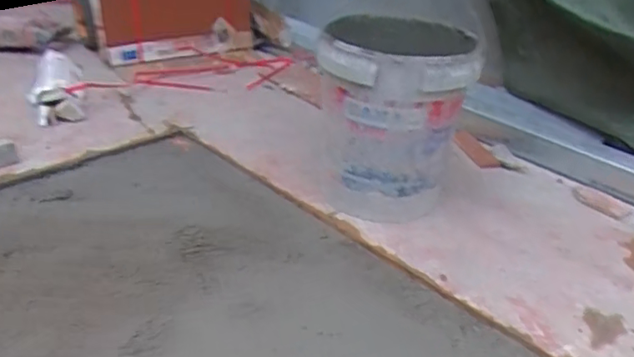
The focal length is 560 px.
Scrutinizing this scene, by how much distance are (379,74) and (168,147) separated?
0.67 metres

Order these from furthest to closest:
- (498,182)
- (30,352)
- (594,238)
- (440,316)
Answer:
(498,182) → (594,238) → (440,316) → (30,352)

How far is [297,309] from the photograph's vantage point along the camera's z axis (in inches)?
35.96

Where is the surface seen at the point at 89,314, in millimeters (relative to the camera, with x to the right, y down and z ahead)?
(-357, 213, 875)

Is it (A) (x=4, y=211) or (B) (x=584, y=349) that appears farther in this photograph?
(A) (x=4, y=211)

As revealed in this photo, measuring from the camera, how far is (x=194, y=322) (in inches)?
34.65

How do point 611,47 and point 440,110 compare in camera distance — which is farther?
point 611,47

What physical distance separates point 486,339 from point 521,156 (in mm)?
755

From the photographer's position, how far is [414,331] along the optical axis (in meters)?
0.92

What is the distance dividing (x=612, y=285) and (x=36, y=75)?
1.72 m

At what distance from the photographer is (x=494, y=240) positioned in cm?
111.1

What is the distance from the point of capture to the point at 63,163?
137.6 centimetres

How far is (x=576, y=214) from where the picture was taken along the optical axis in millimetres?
1284

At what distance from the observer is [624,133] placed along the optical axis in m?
1.44

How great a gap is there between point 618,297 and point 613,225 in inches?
11.06

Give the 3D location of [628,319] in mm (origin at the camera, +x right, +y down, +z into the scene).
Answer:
(534, 241, 963)

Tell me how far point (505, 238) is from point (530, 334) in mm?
258

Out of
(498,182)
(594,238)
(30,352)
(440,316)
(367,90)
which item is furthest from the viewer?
(498,182)

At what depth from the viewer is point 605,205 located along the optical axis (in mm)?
1326

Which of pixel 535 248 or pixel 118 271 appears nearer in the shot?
pixel 118 271

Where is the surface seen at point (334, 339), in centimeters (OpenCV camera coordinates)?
(2.7, 25.1, 87.4)

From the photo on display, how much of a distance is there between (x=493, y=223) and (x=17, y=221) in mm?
958

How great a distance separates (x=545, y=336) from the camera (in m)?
0.91
